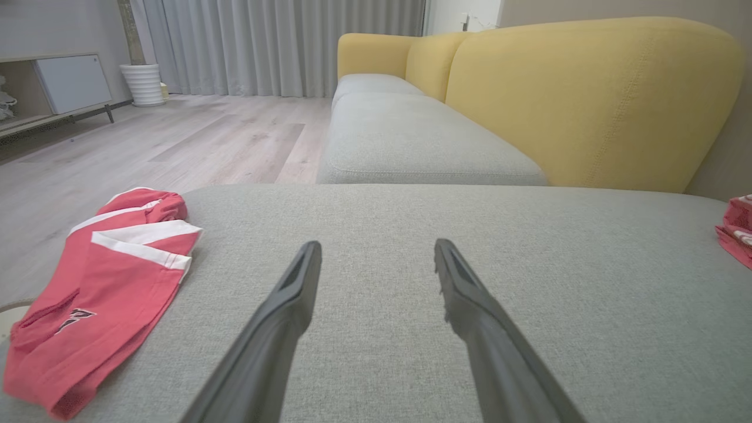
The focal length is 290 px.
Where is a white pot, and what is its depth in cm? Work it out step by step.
Position in the image: (142, 74)
Edges: (129, 87), (160, 81)
Size in pixels = sqrt((160 - 129)^2 + (87 - 81)^2) = 32 px
Actual size: about 29.0 cm
Depth = focal length * actual size / size in pixels = 290 * 29.0 / 32 = 262.8 cm
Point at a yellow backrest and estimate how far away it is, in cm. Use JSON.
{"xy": [604, 93], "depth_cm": 59.4}
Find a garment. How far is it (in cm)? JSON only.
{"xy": [92, 316], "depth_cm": 21.0}
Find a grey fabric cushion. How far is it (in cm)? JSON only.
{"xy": [617, 284], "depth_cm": 27.7}
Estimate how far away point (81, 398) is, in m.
0.171
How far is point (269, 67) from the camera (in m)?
3.351
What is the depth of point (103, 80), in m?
2.004
